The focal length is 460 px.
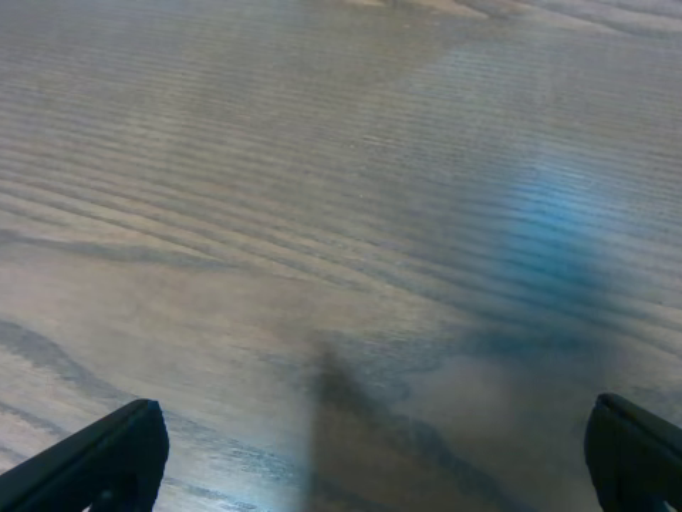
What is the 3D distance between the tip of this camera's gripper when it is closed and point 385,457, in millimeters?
78

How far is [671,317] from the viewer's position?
0.563ft

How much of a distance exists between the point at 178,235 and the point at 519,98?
0.588 ft

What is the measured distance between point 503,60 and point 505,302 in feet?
0.454

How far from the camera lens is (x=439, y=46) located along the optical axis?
25.1cm

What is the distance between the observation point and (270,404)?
0.175 metres

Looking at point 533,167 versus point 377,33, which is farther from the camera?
point 377,33

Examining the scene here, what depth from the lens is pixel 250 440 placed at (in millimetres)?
170

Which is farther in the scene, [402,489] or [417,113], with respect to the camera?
[417,113]

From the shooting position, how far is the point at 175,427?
0.575 feet

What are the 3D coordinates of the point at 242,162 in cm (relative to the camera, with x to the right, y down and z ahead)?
(-4.8, -4.6, 22.9)

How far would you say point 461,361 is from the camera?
6.84 inches

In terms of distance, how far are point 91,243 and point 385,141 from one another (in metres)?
0.145

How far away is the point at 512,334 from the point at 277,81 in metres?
0.177

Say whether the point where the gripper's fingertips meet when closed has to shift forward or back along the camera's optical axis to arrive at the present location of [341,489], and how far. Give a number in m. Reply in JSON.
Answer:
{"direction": "forward", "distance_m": 0.064}

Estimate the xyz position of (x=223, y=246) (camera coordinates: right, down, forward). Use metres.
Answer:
(-0.052, -0.004, 0.208)

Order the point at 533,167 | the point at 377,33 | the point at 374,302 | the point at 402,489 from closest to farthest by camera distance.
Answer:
the point at 402,489 → the point at 374,302 → the point at 533,167 → the point at 377,33

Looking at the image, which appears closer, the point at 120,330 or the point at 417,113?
the point at 120,330

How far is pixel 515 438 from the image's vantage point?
16.0cm

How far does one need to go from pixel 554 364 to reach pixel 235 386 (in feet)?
0.400

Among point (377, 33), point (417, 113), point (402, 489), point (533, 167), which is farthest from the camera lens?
point (377, 33)

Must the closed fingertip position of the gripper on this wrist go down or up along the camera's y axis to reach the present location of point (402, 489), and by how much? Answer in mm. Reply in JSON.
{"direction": "down", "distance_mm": 46}

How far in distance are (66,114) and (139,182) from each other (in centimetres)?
7.1

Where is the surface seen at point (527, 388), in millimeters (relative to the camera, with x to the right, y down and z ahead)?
(69, 49, 166)

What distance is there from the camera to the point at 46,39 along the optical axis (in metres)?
0.288

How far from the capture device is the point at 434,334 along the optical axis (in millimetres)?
180

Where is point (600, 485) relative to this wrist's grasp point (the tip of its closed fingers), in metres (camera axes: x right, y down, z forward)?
(0.041, 0.007, -0.017)
